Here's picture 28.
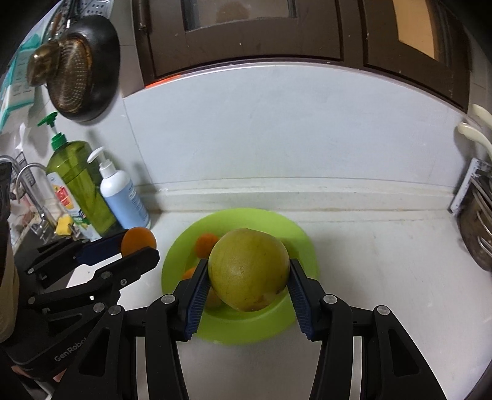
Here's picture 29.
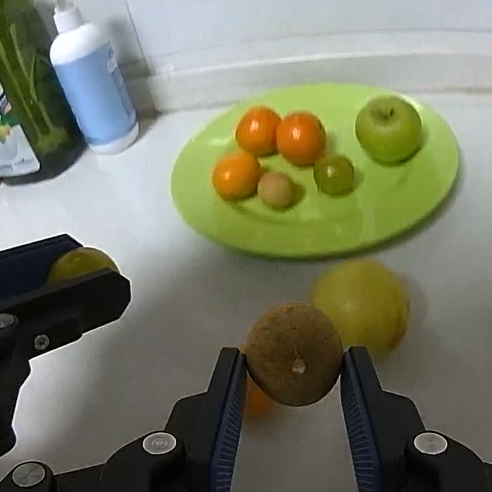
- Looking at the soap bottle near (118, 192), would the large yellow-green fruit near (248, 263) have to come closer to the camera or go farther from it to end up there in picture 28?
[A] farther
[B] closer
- [A]
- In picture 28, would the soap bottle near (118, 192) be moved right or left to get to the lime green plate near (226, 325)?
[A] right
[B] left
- [A]
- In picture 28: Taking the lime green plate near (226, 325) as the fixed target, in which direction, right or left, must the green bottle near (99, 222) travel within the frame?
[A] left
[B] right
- [B]
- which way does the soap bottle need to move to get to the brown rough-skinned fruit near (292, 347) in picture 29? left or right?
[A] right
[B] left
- [A]
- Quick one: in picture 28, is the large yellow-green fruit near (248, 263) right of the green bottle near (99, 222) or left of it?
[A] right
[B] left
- [A]
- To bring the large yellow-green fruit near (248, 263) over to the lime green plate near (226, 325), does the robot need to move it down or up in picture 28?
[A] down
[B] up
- [A]
